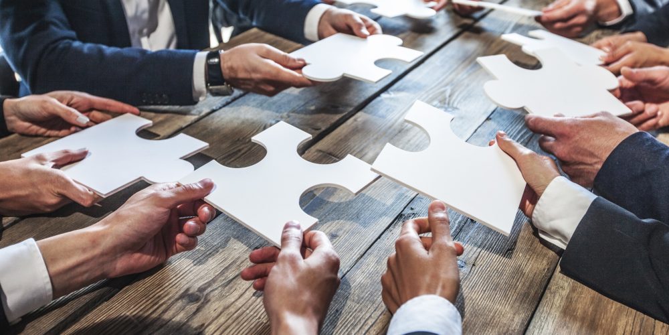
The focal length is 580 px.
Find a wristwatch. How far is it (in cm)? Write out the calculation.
Location: (216, 76)
Endpoints: (211, 51), (221, 95)
Span in the image = sqrt((221 - 211)^2 + (95 - 51)^2) = 45 px
Physical span: about 6.7 cm
Distance = focal length * physical span / span in the image = 580 * 6.7 / 45 = 86.4 cm
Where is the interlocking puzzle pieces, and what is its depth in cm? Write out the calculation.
Location: (277, 183)
Endpoints: (179, 181), (369, 167)
Span in the image = sqrt((369 - 179)^2 + (181 - 167)^2) = 191 px
Physical span: about 21.9 cm
Distance = focal length * physical span / span in the image = 580 * 21.9 / 191 = 66.5 cm
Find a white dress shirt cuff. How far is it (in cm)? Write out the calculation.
Location: (561, 210)
Endpoints: (546, 240), (575, 183)
Span in the image = sqrt((575 - 546)^2 + (240 - 183)^2) = 64 px
Physical span: about 6.9 cm
Distance = focal length * physical span / span in the image = 580 * 6.9 / 64 = 62.5 cm
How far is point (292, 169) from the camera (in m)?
0.679
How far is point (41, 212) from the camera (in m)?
0.662
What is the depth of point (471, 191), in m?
0.652
